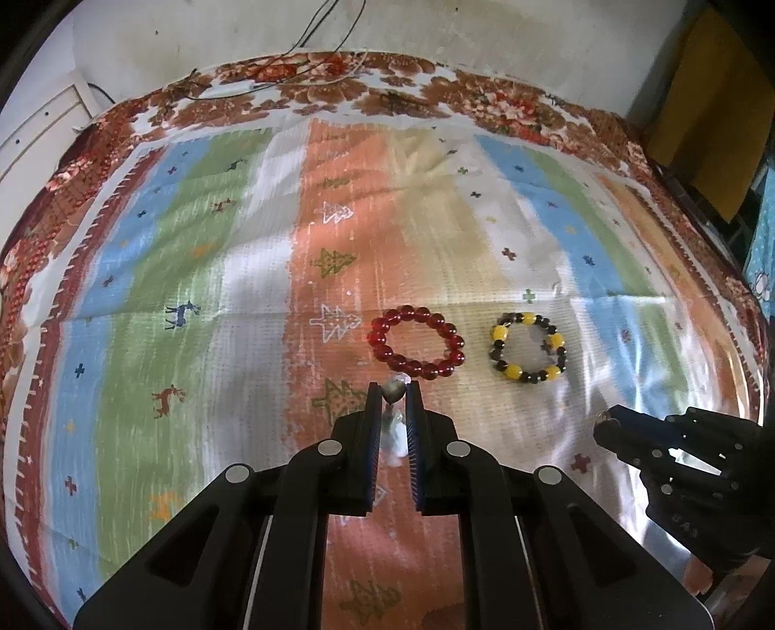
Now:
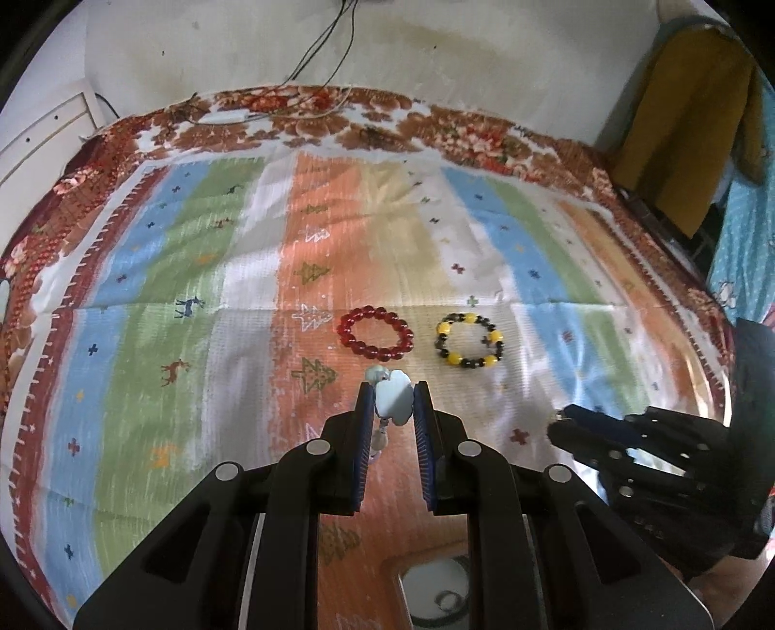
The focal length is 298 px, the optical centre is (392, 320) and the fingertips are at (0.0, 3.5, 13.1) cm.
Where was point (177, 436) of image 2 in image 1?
[176, 482]
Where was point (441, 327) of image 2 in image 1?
[497, 331]
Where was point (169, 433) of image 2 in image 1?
[167, 478]
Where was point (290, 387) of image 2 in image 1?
[311, 422]
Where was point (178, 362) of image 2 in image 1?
[170, 389]
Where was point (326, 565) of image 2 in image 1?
[362, 625]
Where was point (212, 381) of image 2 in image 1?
[213, 415]
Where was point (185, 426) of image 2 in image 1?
[184, 470]
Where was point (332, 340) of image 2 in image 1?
[362, 353]
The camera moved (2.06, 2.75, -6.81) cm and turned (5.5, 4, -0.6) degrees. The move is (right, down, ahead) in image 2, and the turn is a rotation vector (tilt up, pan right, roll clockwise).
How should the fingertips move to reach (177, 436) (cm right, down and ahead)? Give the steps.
Same point in image 1: (176, 482)
Lens distortion: too large to triangulate
Depth by eye ≈ 19.2 cm
Right of the camera ≈ -18.6 cm
Down from the camera ≈ 10.0 cm
From the fingertips = (right, down, depth) - fingertips = (-18.6, 10.0, 19.2) - (0.0, 3.5, 13.1) = (-18.6, 6.5, 6.1) cm
Between the fingers? no
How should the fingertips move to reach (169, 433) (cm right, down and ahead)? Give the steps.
Same point in image 1: (167, 478)
Lens distortion: too large to triangulate
Depth by eye ≈ 19.1 cm
Right of the camera ≈ -19.4 cm
Down from the camera ≈ 9.9 cm
From the fingertips = (right, down, depth) - fingertips = (-19.4, 9.9, 19.1) - (0.0, 3.5, 13.1) = (-19.4, 6.4, 6.0) cm
Between the fingers? no
